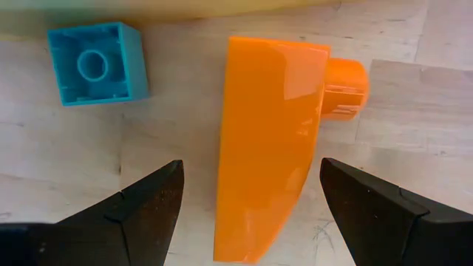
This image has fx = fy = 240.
The sideways and vertical offset from the gripper's axis to the orange block at pixel [291, 86] is one centimetre to the right and four centimetres up.
Your fingertips get to the blue block at pixel [96, 50] if you move the hand seven centimetres to the left, five centimetres up and one centimetre forward.
